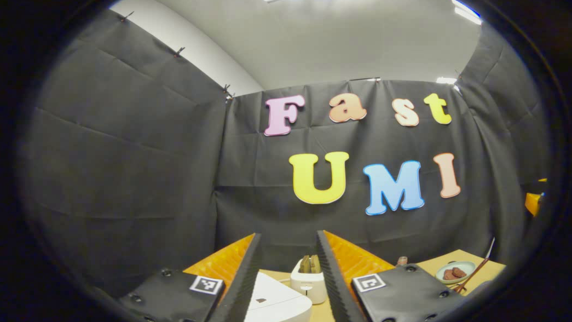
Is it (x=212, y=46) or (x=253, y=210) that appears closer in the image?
(x=253, y=210)

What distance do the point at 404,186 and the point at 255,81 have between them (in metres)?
3.077

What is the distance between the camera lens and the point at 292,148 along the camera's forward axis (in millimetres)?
1083

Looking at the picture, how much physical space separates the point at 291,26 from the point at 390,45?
137.5 cm

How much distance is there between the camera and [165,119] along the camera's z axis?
0.800 metres

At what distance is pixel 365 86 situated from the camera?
1.085m

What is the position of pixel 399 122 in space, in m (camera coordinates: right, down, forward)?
(0.734, -0.273, 0.931)

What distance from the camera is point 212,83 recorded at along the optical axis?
1188 millimetres

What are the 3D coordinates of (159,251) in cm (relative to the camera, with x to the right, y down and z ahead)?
(-67.0, 54.8, 62.6)

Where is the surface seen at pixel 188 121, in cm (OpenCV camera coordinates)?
(-63.1, -28.4, 97.1)

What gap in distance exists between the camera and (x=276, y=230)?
0.934 meters

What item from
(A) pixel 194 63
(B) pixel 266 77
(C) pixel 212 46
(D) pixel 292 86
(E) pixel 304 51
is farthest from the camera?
(B) pixel 266 77

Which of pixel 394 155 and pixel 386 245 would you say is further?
pixel 394 155

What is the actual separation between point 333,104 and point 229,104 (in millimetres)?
876

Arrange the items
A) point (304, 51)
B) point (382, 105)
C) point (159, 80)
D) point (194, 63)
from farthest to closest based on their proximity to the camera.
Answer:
point (304, 51) → point (194, 63) → point (382, 105) → point (159, 80)

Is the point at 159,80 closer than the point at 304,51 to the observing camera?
Yes

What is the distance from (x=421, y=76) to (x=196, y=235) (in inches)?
147.21

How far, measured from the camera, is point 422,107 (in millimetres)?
902

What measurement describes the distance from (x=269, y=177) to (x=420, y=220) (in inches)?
37.64

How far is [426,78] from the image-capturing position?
77.38 inches

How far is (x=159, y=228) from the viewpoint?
67.8 centimetres

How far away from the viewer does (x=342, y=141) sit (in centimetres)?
100.9

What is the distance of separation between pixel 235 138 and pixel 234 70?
1798mm
